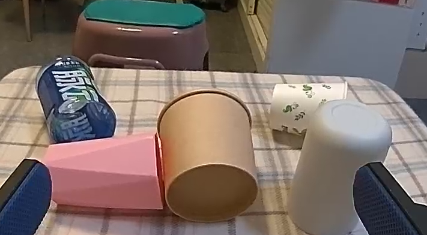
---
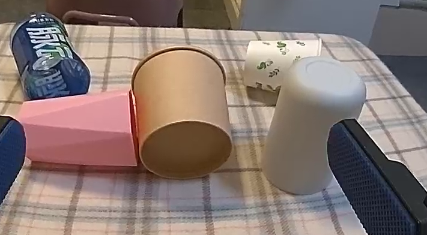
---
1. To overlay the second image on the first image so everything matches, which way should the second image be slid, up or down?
down
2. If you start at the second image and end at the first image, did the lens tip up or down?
up
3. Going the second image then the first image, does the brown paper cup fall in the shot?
yes
